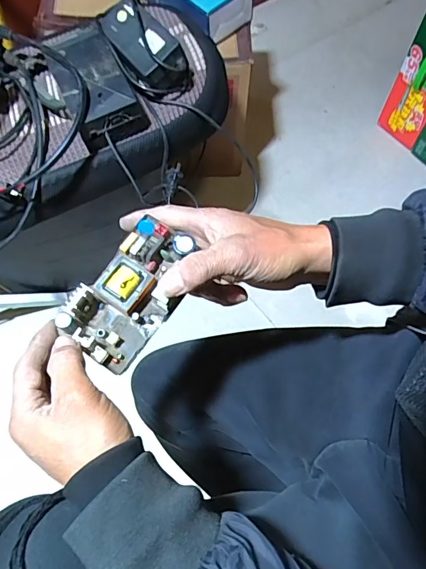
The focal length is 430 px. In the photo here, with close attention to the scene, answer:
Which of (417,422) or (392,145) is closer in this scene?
(417,422)

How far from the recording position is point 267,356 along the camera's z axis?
519mm

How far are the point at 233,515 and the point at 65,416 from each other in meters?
0.131

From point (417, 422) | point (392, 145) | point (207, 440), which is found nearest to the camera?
point (417, 422)

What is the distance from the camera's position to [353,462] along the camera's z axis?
0.344m

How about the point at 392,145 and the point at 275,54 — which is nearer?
the point at 392,145

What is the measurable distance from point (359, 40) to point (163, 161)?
1061mm

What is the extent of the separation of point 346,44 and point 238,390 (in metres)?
1.287

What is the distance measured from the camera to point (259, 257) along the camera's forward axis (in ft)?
1.078

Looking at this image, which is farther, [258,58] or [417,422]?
[258,58]

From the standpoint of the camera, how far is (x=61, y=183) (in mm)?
650

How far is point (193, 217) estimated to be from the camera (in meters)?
0.368

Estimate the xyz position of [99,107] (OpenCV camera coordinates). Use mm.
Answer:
(-157, -241, 613)

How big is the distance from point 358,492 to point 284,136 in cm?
101.9

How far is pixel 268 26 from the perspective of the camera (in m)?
1.385

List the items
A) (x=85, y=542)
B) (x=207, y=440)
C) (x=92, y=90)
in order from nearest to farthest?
(x=85, y=542) < (x=207, y=440) < (x=92, y=90)

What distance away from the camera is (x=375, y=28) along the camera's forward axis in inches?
56.84

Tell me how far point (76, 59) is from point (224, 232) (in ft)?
1.475

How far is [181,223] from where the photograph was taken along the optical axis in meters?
0.373

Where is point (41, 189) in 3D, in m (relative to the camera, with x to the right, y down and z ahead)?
(-0.252, -0.136, 0.638)

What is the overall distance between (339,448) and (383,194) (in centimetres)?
87.9

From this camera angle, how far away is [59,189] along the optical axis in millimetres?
652

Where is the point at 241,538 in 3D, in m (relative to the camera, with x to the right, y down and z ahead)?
(0.018, 0.159, 0.256)
